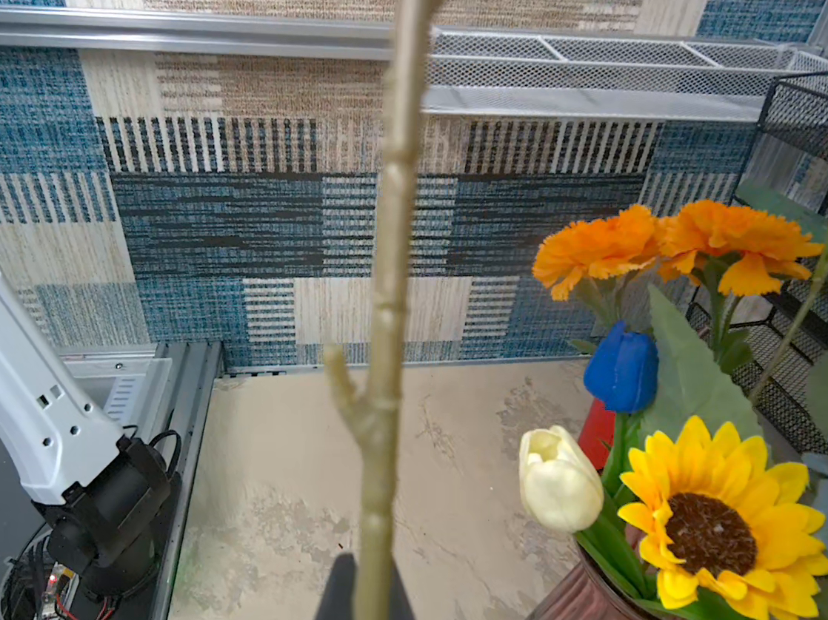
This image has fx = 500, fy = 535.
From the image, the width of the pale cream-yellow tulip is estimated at 3.2 cm.
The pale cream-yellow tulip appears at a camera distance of 20.8 cm.
